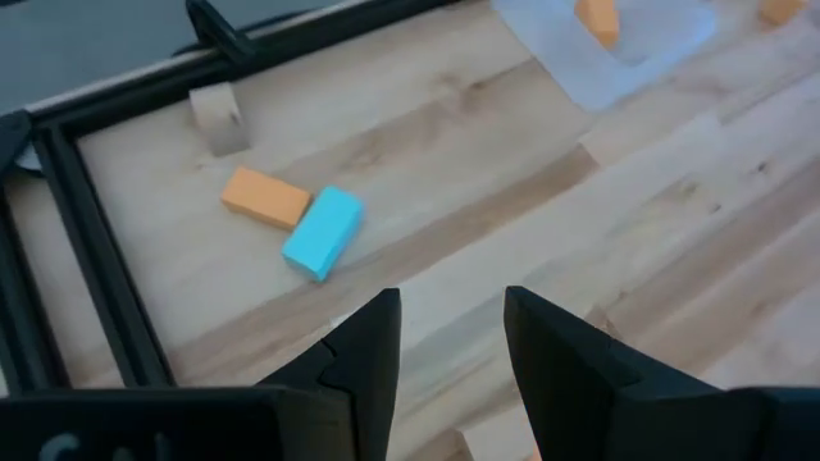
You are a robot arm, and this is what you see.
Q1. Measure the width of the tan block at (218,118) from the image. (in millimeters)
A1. 32 mm.

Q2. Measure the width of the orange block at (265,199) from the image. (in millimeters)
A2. 33 mm.

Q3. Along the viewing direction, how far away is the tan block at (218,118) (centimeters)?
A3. 31.7 cm.

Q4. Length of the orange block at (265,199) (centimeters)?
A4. 6.1 cm.

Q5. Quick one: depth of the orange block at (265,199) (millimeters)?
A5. 308 mm.

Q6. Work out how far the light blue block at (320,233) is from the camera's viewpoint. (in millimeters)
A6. 289 mm.

